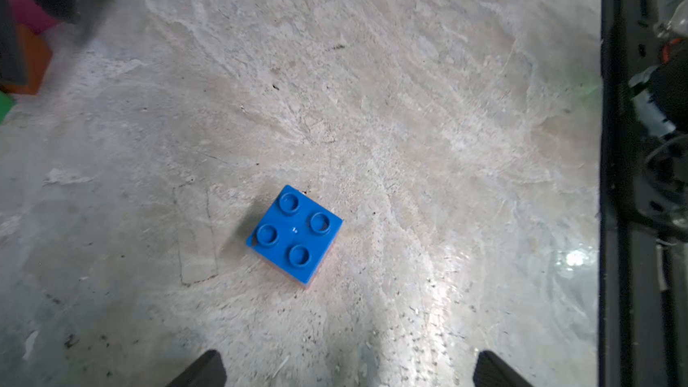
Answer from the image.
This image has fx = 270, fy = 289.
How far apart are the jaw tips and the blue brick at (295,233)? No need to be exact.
0.05 m.
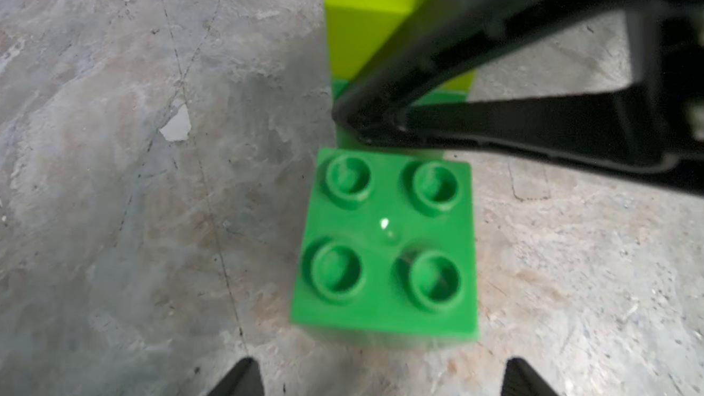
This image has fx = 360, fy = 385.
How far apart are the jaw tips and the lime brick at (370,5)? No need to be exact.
0.08 m.
